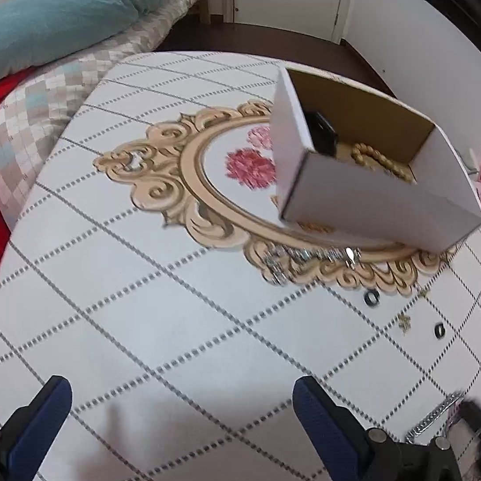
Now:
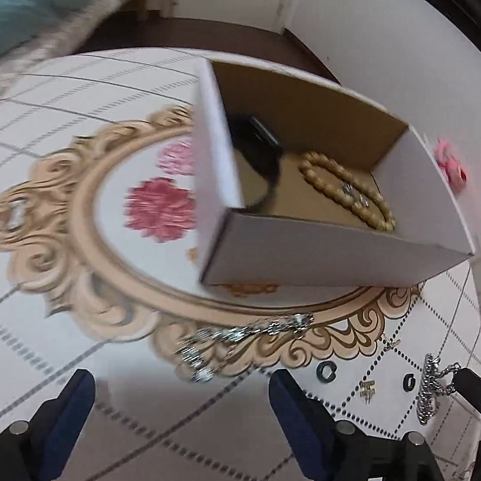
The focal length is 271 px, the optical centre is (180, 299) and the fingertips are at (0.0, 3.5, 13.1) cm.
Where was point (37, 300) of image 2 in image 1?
[157, 216]
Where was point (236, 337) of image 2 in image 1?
[305, 256]
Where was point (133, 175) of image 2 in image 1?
[228, 144]
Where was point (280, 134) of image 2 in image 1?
[336, 127]
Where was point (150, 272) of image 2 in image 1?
[244, 207]
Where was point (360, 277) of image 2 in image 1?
[396, 232]
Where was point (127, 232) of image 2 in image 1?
[227, 179]
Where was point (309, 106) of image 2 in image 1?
[358, 107]
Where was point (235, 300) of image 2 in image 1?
[304, 233]
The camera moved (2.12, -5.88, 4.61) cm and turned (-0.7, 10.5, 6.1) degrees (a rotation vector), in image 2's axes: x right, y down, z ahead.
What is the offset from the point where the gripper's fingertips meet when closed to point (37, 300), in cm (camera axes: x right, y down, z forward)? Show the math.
Same point in image 1: (157, 216)
Lens distortion: large, but it has little effect on this depth
Without the rotation = (157, 216) rotated by (0.7, -10.5, -6.1) degrees = (96, 215)
Parallax in y = 215 − 300 = -85 px
Pixels from centre = 215 − 299 = -84 px
Depth = (focal length × move down − pixels from centre × move ahead) ÷ parallax = (271 × (-5.88) − (-84) × 4.61) ÷ (-85) = (-1593.48 − (-387.24)) ÷ (-85) = -1206.24 ÷ (-85) = 14.2 cm
Right of the camera ≈ -8.4 cm
Down from the camera ≈ 0.1 cm
From the fingertips = (right, down, depth) − fingertips = (-8.4, 0.1, 14.2) − (0.0, 3.5, 13.1) = (-8.4, -3.4, 1.1) cm
Would the fingertips close on that exact spot? no
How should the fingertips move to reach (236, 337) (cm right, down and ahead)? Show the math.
Same point in image 1: (305, 256)
Lens distortion: large, but it has little effect on this depth
Without the rotation = (305, 256) rotated by (0.7, -10.5, -6.1) degrees = (244, 246)
Parallax in y = 246 − 337 = -91 px
Pixels from centre = 246 − 299 = -53 px
Depth = (focal length × move down − pixels from centre × move ahead) ÷ parallax = (271 × (-5.88) − (-53) × 4.61) ÷ (-91) = (-1593.48 − (-244.33)) ÷ (-91) = -1349.15 ÷ (-91) = 14.8 cm
Right of the camera = (x − centre x) × depth ÷ focal length = (236 − 180) × 14.8 ÷ 271 = 3.1 cm
Down from the camera = (y − centre y) × depth ÷ focal length = (337 − 299) × 14.8 ÷ 271 = 2.1 cm
From the fingertips = (right, down, depth) − fingertips = (3.1, 2.1, 14.8) − (0.0, 3.5, 13.1) = (3.1, -1.4, 1.7) cm
Would the fingertips close on that exact spot? no
